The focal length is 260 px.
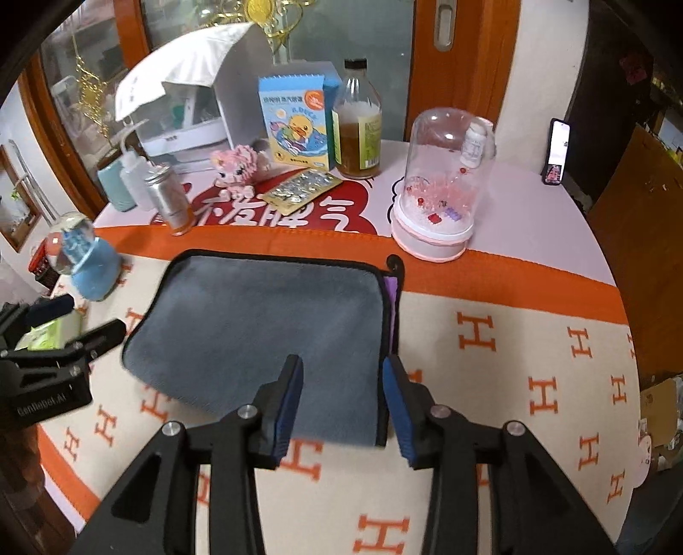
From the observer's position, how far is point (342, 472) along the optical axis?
0.19 metres

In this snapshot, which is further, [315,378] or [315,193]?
[315,193]

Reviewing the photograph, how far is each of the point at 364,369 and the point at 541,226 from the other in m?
0.39

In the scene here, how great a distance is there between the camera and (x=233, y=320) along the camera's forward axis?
10.38 inches

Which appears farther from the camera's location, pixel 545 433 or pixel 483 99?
pixel 483 99

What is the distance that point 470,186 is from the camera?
0.777 feet

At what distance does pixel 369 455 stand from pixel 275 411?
0.570 feet

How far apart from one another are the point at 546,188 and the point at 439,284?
16.71 inches

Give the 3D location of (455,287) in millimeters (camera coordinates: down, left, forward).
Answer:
(-8, -133, 288)

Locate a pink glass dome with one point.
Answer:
[444, 188]

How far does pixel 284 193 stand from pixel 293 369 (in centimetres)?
34.1

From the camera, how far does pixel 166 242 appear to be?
1.136ft

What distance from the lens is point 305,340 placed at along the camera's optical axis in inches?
9.84

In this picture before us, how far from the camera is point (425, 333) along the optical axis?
260 millimetres

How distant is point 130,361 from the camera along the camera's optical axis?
0.707 feet

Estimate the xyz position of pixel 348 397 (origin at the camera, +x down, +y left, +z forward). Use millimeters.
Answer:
(89, -5, 211)

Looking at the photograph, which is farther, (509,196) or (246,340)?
(509,196)

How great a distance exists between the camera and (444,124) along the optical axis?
0.626ft
